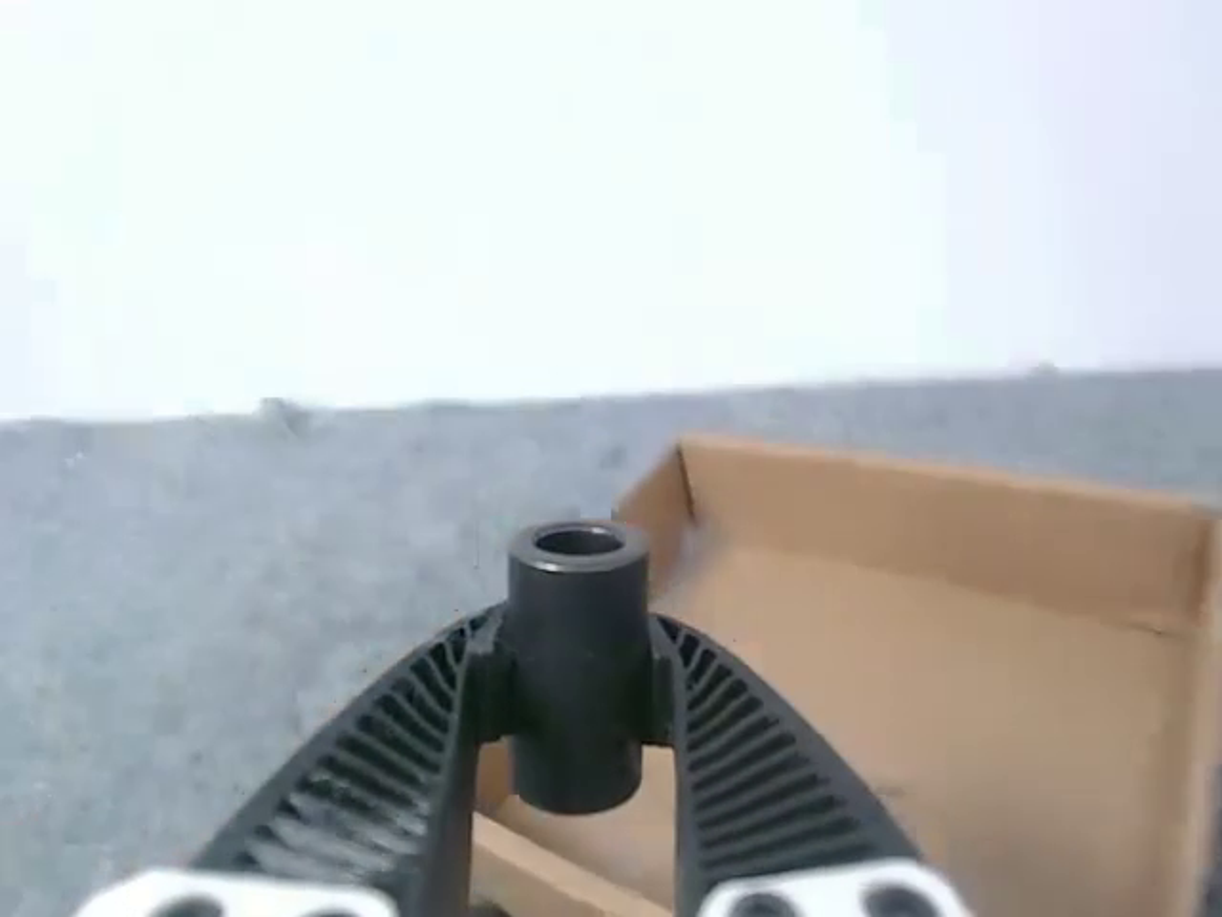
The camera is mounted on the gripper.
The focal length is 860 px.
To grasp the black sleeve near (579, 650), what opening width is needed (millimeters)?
approximately 18 millimeters
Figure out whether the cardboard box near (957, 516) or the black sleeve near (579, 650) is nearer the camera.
the black sleeve
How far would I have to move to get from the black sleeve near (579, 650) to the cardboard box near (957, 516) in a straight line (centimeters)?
approximately 19.4 centimeters
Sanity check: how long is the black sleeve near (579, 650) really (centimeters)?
approximately 4.1 centimeters
